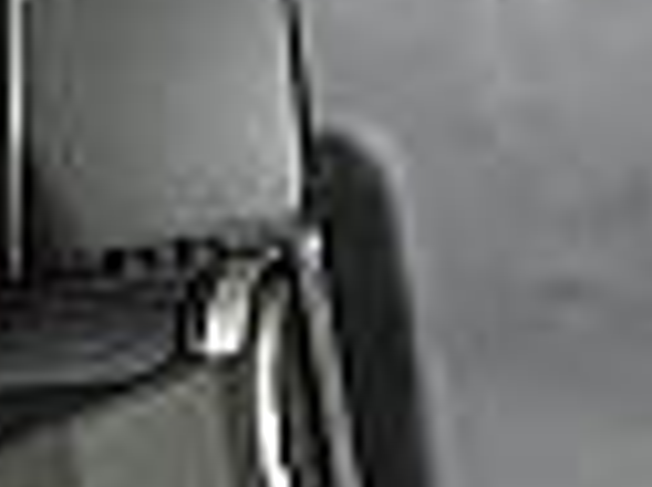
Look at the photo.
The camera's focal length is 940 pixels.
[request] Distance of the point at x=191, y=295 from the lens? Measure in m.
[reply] 0.368 m
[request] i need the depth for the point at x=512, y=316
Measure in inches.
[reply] 15.6 in
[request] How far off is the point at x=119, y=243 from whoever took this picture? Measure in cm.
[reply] 49.7 cm
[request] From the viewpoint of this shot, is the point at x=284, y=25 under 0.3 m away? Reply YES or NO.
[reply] NO
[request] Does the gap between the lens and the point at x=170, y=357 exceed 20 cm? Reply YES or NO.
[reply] YES
